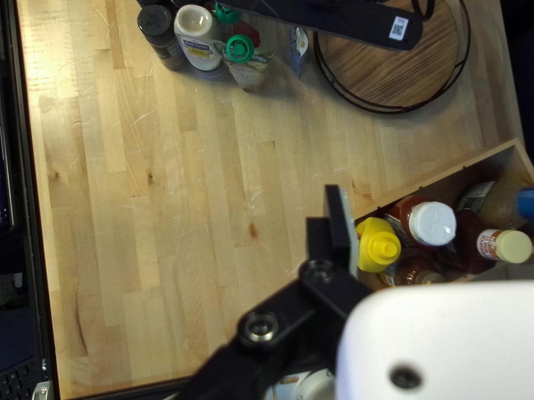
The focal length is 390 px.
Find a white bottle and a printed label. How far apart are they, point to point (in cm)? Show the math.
White bottle: pixel (198, 28), depth ~ 47.4 cm
Printed label: pixel (487, 236), depth ~ 44.6 cm
Offset across the image ~ 42.1 cm
Depth offset = 47.4 - 44.6 = 2.8 cm
Total distance = sqrt(offset across the image**2 + depth offset**2) = sqrt(42.1**2 + 2.8**2) = 42.2 cm
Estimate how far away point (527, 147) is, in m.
0.850
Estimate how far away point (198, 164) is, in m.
0.594
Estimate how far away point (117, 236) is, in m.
0.578
